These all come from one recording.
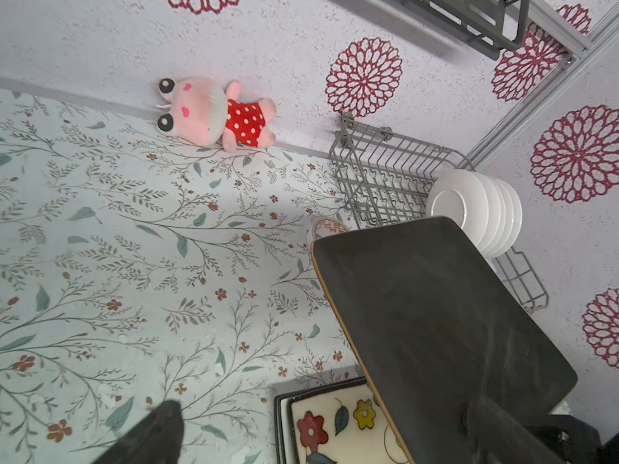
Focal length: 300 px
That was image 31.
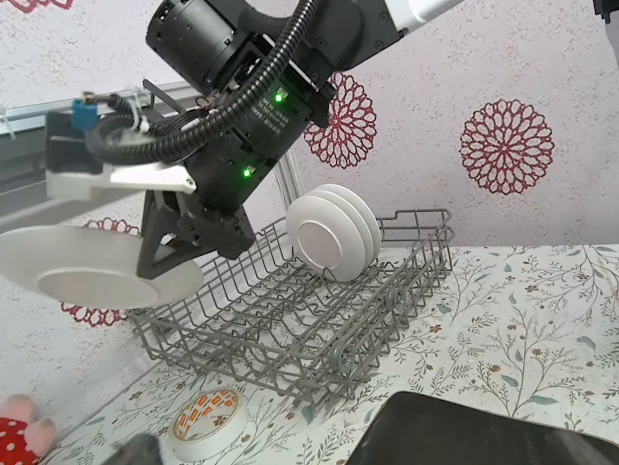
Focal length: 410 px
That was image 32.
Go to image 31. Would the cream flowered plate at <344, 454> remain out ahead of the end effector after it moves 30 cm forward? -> No.
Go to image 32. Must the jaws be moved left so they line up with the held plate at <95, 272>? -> Yes.
